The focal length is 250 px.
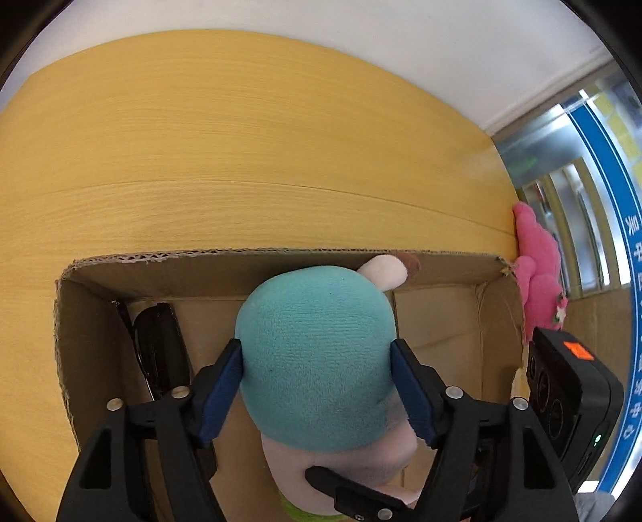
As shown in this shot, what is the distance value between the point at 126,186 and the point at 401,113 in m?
0.433

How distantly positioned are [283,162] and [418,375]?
23.3 centimetres

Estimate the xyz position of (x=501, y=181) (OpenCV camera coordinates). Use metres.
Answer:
(0.489, -0.244, 0.490)

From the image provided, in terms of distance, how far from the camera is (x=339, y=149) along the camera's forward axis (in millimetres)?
274

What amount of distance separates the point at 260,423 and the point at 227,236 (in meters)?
0.149

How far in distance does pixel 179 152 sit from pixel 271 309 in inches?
8.00

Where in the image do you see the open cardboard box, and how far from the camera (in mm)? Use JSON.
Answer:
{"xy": [281, 261], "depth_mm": 139}

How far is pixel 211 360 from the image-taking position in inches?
6.55

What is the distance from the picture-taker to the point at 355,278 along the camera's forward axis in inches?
4.73

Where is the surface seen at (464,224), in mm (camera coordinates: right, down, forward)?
(235, -79, 343)

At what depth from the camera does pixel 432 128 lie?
1.285ft

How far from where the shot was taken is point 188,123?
209mm

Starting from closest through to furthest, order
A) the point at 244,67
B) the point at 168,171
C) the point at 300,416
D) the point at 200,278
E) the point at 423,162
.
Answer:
the point at 300,416
the point at 200,278
the point at 168,171
the point at 244,67
the point at 423,162

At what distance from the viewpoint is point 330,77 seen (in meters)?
0.315

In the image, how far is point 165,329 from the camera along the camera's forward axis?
0.148 m

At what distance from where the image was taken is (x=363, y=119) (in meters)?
0.311

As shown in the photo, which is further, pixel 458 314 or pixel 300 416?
pixel 458 314
